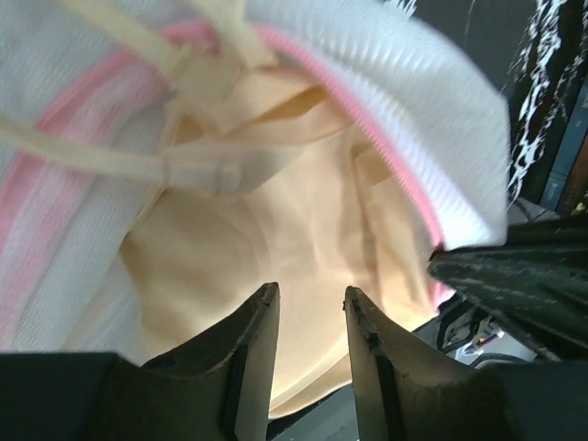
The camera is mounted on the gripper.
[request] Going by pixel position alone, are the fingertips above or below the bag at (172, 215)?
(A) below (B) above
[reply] A
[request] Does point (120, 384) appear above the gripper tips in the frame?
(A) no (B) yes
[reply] A
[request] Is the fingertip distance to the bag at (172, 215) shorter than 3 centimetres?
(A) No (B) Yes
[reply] A
